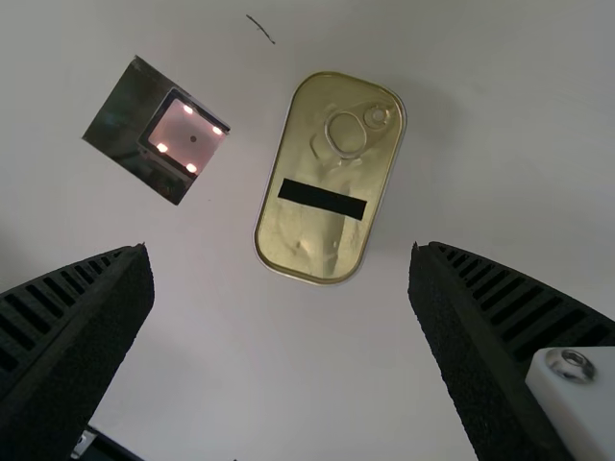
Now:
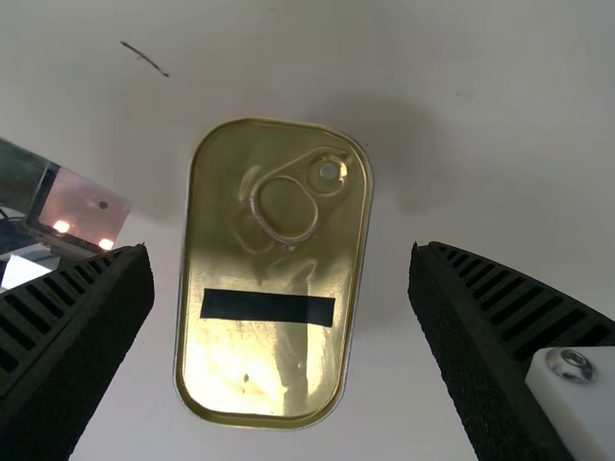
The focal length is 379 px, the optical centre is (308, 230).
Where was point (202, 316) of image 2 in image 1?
[279, 196]
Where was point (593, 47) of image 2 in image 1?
[584, 70]
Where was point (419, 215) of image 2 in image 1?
[434, 173]
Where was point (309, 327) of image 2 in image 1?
[346, 218]
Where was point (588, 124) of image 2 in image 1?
[572, 126]
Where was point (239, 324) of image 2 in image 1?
[301, 206]
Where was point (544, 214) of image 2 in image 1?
[529, 189]
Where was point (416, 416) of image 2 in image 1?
[407, 328]
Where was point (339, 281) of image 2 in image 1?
[372, 190]
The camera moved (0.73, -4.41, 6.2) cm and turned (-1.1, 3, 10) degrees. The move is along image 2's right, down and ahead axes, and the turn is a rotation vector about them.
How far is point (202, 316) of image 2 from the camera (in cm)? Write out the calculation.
Same point in image 1: (279, 196)
Lens distortion: small
With the camera's turn undone = (279, 196) rotated by (1.1, -3, -10) degrees = (253, 196)
Disparity in y = 196 − 316 = -120 px
Pixels from centre = 196 − 230 = -34 px
Depth = (focal length × move down − pixels from centre × move ahead) / disparity = (379 × (-4.41) − (-34) × 6.2) / (-120) = (-1671.39 − (-210.8)) / (-120) = -1460.59 / (-120) = 12.2 cm
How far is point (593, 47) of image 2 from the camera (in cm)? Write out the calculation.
Same point in image 1: (584, 70)
Lens distortion: small
With the camera's turn undone = (584, 70) rotated by (1.1, -3, -10) degrees = (526, 24)
Disparity in x = 526 − 593 = -67 px
Pixels from centre = 526 − 308 = 218 px
Depth = (focal length × move right − pixels from centre × move ahead) / disparity = (379 × 0.73 − 218 × 6.2) / (-67) = (276.67 − 1351.6) / (-67) = -1074.93 / (-67) = 16.0 cm
